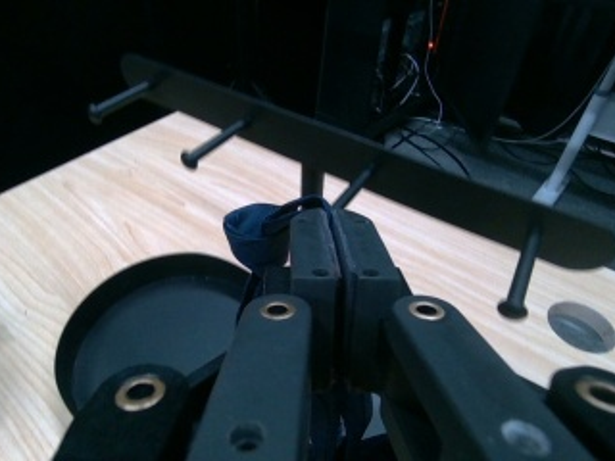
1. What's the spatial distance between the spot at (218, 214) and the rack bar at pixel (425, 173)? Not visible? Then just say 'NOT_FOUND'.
30.4 cm
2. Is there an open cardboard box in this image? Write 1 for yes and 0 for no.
0
